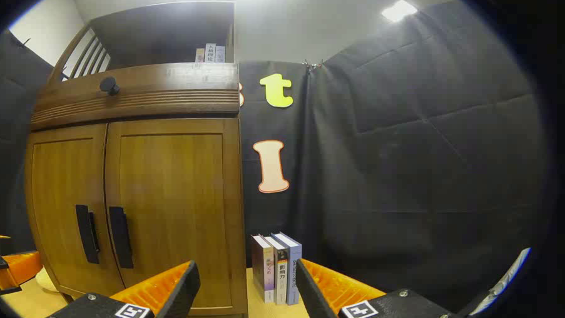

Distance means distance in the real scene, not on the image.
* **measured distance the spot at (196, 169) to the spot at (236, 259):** 22.9 cm
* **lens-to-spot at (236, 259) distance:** 36.1 cm
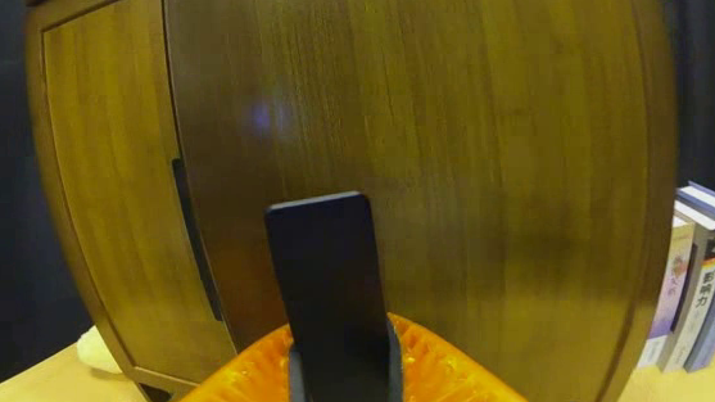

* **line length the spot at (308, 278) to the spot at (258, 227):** 2.5 cm
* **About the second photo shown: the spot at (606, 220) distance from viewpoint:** 13.3 cm
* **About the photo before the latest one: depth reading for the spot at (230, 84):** 40.6 cm
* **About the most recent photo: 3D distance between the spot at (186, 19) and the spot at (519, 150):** 10.8 cm
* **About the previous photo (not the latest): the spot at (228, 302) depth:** 34.5 cm
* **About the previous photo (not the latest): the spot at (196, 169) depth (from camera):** 35.9 cm
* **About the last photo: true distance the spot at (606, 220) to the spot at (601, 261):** 1.9 cm
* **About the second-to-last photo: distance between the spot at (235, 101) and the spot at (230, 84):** 5.1 cm
